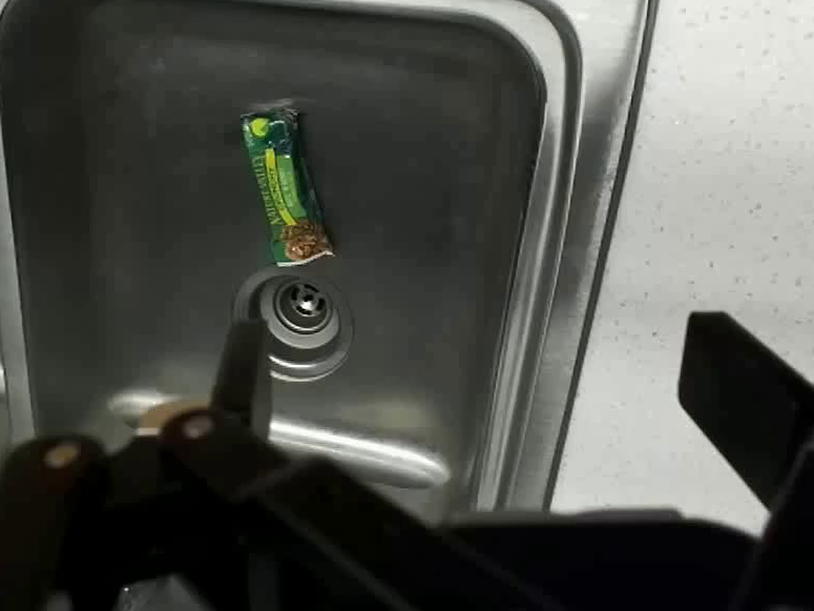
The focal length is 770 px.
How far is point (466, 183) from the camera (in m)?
0.596
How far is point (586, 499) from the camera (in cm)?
53.1
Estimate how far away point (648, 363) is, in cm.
48.3
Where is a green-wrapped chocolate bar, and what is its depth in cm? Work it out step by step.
Position in the image: (270, 128)
Edges: (265, 110), (304, 262)
Span in pixels = sqrt((304 - 265)^2 + (262 - 110)^2) = 157 px
True span: about 12.9 cm
Depth = focal length * true span / span in pixels = 770 * 12.9 / 157 = 63.3 cm
